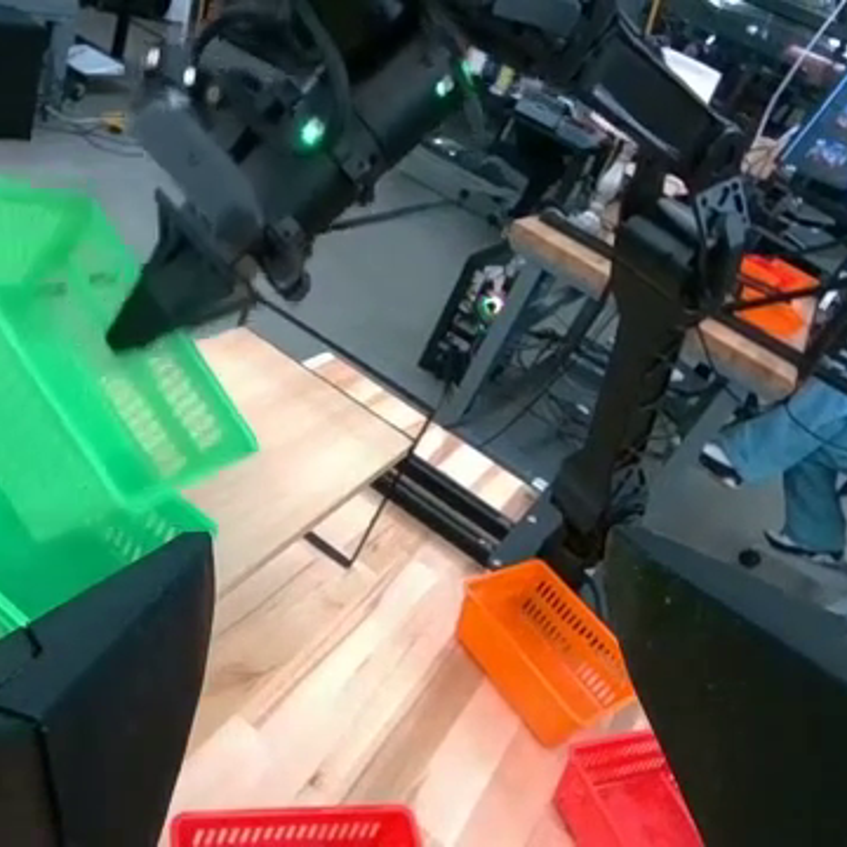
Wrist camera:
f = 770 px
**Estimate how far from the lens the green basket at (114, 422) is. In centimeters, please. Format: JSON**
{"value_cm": 38.2}

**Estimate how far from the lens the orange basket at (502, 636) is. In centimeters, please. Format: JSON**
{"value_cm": 65.9}

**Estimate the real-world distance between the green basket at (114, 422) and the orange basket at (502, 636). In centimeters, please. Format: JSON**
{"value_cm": 41.7}

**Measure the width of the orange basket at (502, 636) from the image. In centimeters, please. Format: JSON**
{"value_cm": 15.2}

